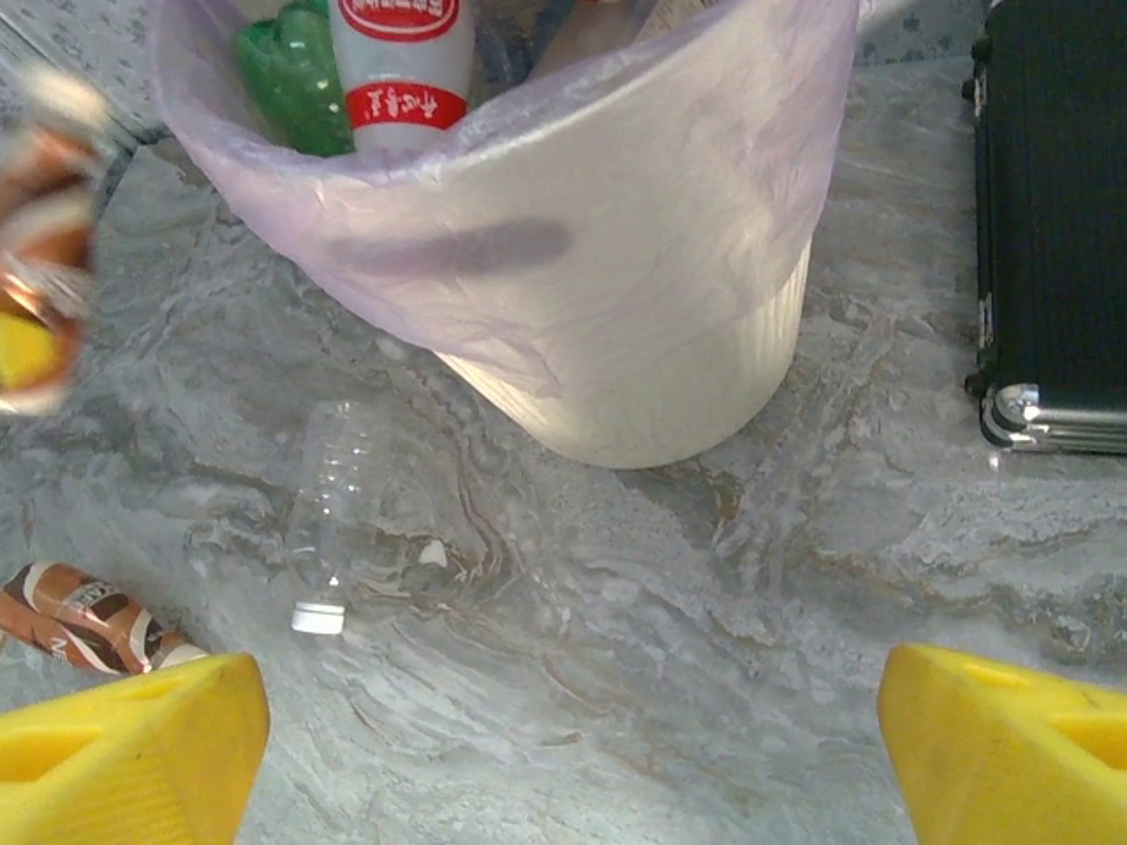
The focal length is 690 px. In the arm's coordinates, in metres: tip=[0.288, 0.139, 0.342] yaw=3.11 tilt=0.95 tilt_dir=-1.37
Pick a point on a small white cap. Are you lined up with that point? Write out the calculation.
Small white cap: pixel (314, 617)
Spot straight below the gripper: (758, 746)
Error right in the picture: about -0.270 m
Error up in the picture: about 0.084 m
Picture right, in the arm's axes = (cos(yaw), sin(yaw)) = (cos(3.11), sin(3.11)) = (-1.000, 0.032)
Picture up, in the arm's axes = (-sin(yaw), cos(yaw)) = (-0.032, -1.000)
Move = error right * picture right + error up * picture up = -0.270 * (-1.000, 0.032) + 0.084 * (-0.032, -1.000) = (0.267, -0.093) m
Goal = tip + move = (0.288, 0.139) + (0.267, -0.093) = (0.555, 0.046) m
Length of the move = sqrt(0.267^2 + (-0.093)^2) = 0.283 m
Lined up (within 0.02 m)? 0.283 >= 0.02, so no
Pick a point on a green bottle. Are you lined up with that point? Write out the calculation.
Green bottle: pixel (284, 53)
Spot straight below the gripper: (758, 746)
Error right in the picture: about -0.133 m
Error up in the picture: about 0.255 m
Picture right, in the arm's axes = (cos(yaw), sin(yaw)) = (cos(3.11), sin(3.11)) = (-1.000, 0.032)
Picture up, in the arm's axes = (-sin(yaw), cos(yaw)) = (-0.032, -1.000)
Move = error right * picture right + error up * picture up = -0.133 * (-1.000, 0.032) + 0.255 * (-0.032, -1.000) = (0.125, -0.259) m
Goal = tip + move = (0.288, 0.139) + (0.125, -0.259) = (0.413, -0.120) m
Length of the move = sqrt(0.125^2 + (-0.259)^2) = 0.288 m
Lined up (within 0.02 m)? 0.288 >= 0.02, so no
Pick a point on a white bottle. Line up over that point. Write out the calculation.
White bottle: pixel (405, 51)
Spot straight below the gripper: (758, 746)
Error right in the picture: about -0.071 m
Error up in the picture: about 0.223 m
Picture right, in the arm's axes = (cos(yaw), sin(yaw)) = (cos(3.11), sin(3.11)) = (-1.000, 0.032)
Picture up, in the arm's axes = (-sin(yaw), cos(yaw)) = (-0.032, -1.000)
Move = error right * picture right + error up * picture up = -0.071 * (-1.000, 0.032) + 0.223 * (-0.032, -1.000) = (0.064, -0.225) m
Goal = tip + move = (0.288, 0.139) + (0.064, -0.225) = (0.352, -0.086) m
Length of the move = sqrt(0.064^2 + (-0.225)^2) = 0.234 m
Lined up to begin with (within 0.02 m)? 0.234 >= 0.02, so no
